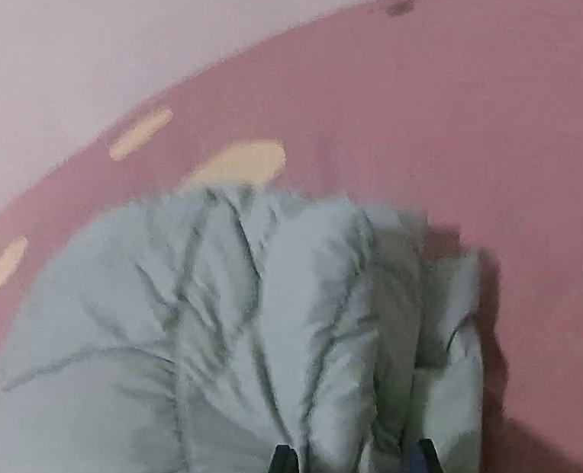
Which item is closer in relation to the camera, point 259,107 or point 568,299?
point 568,299

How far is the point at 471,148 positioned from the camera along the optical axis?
0.267 meters

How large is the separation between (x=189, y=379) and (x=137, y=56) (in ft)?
1.679

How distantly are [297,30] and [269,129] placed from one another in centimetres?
25.0

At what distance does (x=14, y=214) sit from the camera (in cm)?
67.9

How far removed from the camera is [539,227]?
0.668ft

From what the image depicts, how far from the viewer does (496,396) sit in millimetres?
157

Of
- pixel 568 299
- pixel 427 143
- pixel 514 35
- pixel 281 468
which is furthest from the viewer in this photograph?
pixel 514 35

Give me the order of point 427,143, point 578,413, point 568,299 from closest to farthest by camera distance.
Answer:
point 578,413 < point 568,299 < point 427,143

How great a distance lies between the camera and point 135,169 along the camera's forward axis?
49.7 cm

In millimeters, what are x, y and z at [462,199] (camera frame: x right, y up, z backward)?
(90, 22, -240)

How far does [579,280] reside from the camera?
0.574 ft

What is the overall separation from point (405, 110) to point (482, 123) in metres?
0.066

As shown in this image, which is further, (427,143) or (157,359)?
(427,143)

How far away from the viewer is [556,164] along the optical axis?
22.5 cm

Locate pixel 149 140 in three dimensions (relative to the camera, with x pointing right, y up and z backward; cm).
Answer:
(-17.1, 12.1, -54.4)

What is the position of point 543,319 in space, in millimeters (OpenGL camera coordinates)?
(103, -31, -171)

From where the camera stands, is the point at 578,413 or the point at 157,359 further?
the point at 157,359

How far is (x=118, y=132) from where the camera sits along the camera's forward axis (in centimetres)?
63.3

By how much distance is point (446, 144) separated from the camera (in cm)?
28.0

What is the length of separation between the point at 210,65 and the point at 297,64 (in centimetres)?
13.8

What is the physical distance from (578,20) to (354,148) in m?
0.262

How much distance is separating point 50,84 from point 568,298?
635 millimetres
